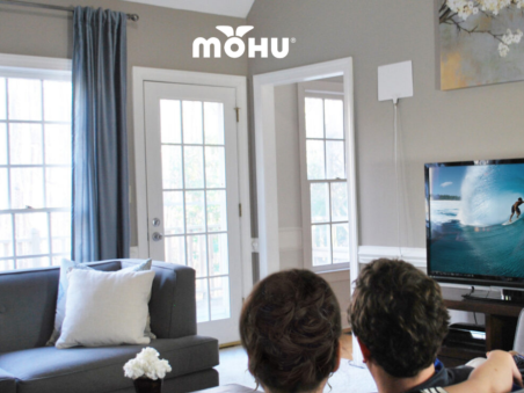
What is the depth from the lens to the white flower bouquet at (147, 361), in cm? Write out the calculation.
Edges: (122, 367), (171, 367)
True size parallel to the image plane ≈ 16.8 cm
Apparent size = 171 - 122 = 49 px
Focal length ≈ 620 px
Depth = focal length · true size / apparent size = 620 · 16.8 / 49 = 212.6 cm
